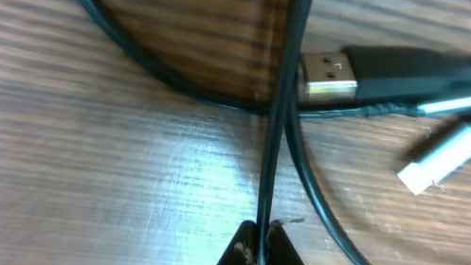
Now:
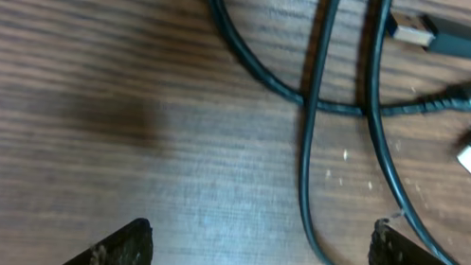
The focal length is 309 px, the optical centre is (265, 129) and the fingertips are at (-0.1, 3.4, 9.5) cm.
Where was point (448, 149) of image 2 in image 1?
[398, 157]
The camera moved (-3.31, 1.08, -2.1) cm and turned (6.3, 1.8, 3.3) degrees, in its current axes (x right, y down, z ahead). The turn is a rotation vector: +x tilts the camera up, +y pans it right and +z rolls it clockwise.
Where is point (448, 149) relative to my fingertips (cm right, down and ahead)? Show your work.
In image 1: (398, 157)
Lens distortion: small
Without the rotation = (398, 157) rotated by (-6.3, -1.8, -3.3) degrees = (391, 184)
Shift in x = 391 - 448 = -57 px
Pixels from centre = 391 - 265 = 126 px
Depth = (focal length * move right - pixels from centre * move ahead) / shift = (309 * (-3.31) - 126 * (-2.1)) / (-57) = (-1022.79 - (-264.6)) / (-57) = -758.19 / (-57) = 13.3 cm
Right of the camera = (x - centre x) * depth / focal length = (448 - 265) * 13.3 / 309 = 7.9 cm
Down from the camera = (y - centre y) * depth / focal length = (149 - 129) * 13.3 / 309 = 0.9 cm
From the fingertips = (right, down, depth) - fingertips = (7.9, 0.9, 13.3) - (-0.1, 3.4, 9.5) = (8.0, -2.5, 3.8) cm
Would the fingertips close on that exact spot? no
